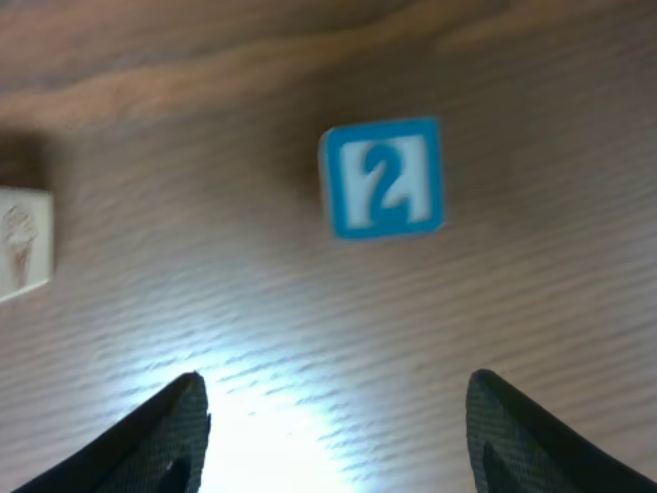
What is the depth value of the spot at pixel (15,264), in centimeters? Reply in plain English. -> In camera coordinates, the spot at pixel (15,264) has a depth of 13.0 centimeters.
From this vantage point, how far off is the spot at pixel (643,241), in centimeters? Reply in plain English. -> The distance from the camera to the spot at pixel (643,241) is 15.4 centimeters.
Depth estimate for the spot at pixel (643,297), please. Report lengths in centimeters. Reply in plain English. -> The spot at pixel (643,297) has a depth from the camera of 15.7 centimeters.
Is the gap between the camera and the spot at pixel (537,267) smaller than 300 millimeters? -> yes
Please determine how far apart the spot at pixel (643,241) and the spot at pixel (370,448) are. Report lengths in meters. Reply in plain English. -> The spot at pixel (643,241) and the spot at pixel (370,448) are 0.122 meters apart.
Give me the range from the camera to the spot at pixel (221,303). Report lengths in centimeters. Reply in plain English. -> The range from the camera to the spot at pixel (221,303) is 15.2 centimeters.
